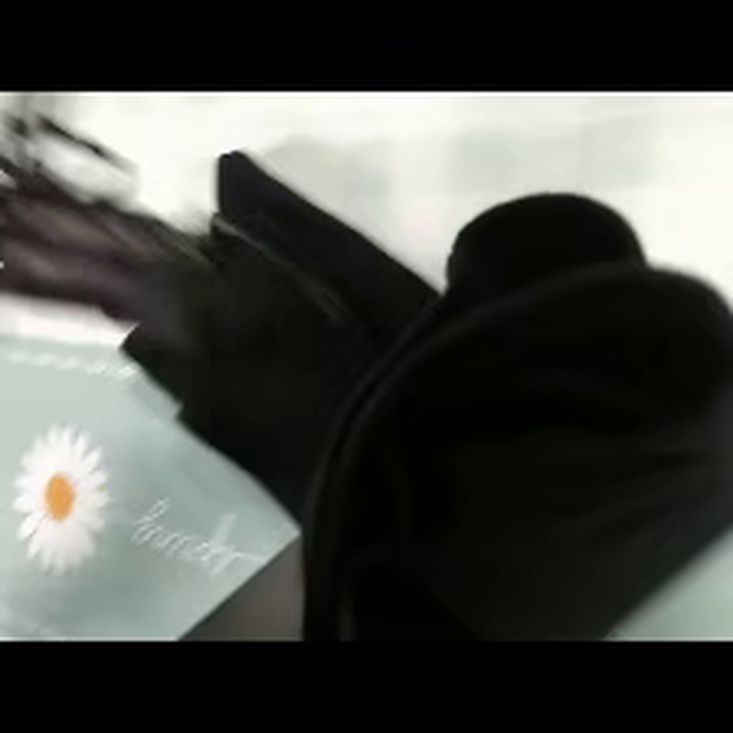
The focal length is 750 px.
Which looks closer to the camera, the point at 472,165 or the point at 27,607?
the point at 472,165

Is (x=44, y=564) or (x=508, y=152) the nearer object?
(x=508, y=152)

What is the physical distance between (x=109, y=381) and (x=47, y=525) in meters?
0.141

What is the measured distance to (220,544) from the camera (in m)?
0.540

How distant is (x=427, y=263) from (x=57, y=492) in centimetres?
38.0

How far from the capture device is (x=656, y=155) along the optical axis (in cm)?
40.2

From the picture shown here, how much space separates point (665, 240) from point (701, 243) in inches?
0.68

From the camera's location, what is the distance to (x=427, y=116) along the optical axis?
1.576 feet

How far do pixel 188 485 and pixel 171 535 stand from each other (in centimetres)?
4.0

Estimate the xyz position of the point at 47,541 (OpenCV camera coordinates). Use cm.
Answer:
(-23.4, 11.6, 64.9)

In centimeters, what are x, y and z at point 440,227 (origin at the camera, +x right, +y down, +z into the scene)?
(7.6, -11.2, 46.7)

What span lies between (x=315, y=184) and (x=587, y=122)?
182 millimetres

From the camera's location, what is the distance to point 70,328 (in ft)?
2.161

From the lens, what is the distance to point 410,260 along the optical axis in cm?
47.5

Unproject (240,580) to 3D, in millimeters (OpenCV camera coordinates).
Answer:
(-55, 122, 526)

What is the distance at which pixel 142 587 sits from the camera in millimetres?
580

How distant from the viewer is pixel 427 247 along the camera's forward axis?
1.543 feet

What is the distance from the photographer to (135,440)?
0.600 metres

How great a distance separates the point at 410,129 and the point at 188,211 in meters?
0.194

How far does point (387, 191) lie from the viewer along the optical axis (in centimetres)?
49.0

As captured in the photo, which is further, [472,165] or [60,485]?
[60,485]
